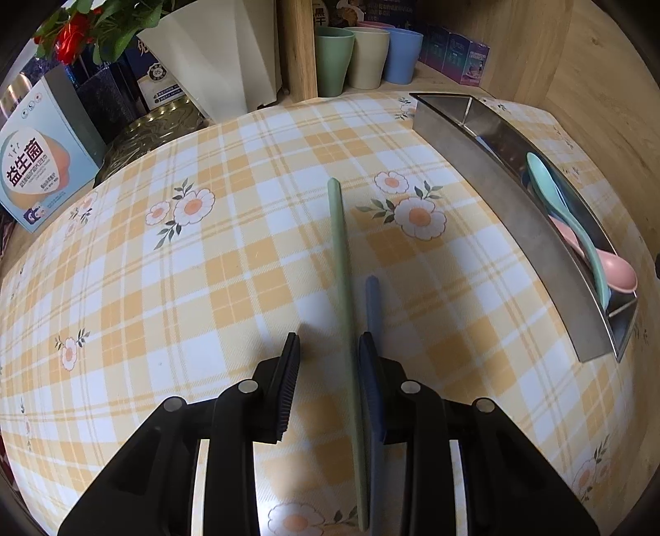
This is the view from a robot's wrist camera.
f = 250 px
What distance separates the blue-grey chopstick @ (373, 301) from the camera (inches)?
=> 5.5 inches.
Compared with the long green chopstick @ (345, 297), is the spot at pixel (507, 150) farther from the camera? Yes or no?
=> Yes.
Distance from camera to the spot at pixel (357, 353): does it exceed 11 inches? Yes or no?
=> No.
What distance is there between the blue-grey chopstick @ (373, 301) and the spot at pixel (149, 142) (inches)?
=> 16.1 inches.
Tell me how far it is between the spot at pixel (507, 150) and the long green chopstick @ (345, 297). (in inches)
=> 9.3 inches.
